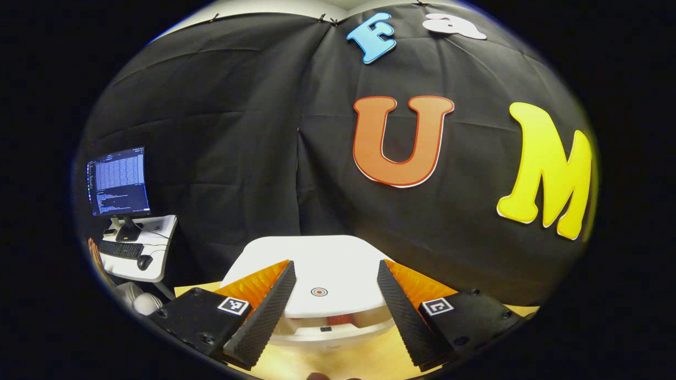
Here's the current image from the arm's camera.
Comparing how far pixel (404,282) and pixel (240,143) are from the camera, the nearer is pixel (404,282).
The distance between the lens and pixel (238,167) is 65.6 cm.
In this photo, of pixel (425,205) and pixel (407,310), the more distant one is pixel (425,205).
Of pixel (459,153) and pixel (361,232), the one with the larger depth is pixel (361,232).
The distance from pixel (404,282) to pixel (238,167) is 74.9 cm.
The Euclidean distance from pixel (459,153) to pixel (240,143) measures 75.7 cm.
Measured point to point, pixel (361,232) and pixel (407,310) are 52.9 cm apart.
